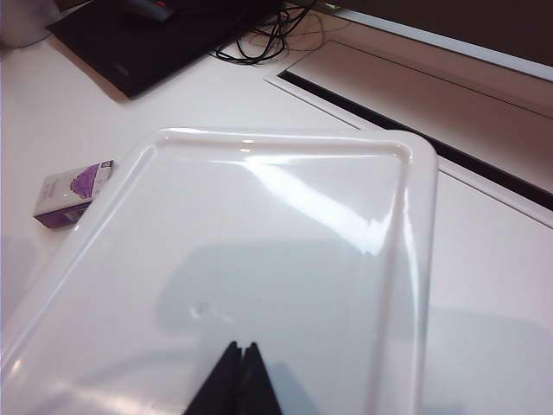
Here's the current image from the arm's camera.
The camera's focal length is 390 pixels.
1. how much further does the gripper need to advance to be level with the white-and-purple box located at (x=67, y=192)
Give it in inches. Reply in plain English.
The forward distance from the fingertips along the approach axis to the white-and-purple box located at (x=67, y=192) is 10.6 inches.
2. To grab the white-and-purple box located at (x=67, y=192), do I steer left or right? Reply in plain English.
Measured against the claw, the white-and-purple box located at (x=67, y=192) lies left.
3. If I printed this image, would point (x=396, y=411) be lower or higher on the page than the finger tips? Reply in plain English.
In the image, point (x=396, y=411) appears lower than the finger tips.
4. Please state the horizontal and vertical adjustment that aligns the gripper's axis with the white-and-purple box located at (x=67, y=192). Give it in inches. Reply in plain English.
The in-plane displacement from the gripper axis to the white-and-purple box located at (x=67, y=192) amounts to 8.1 inches to the left and 4.3 inches down.
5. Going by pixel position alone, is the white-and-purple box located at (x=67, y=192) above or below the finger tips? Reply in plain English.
In the image, the white-and-purple box located at (x=67, y=192) is above the finger tips.
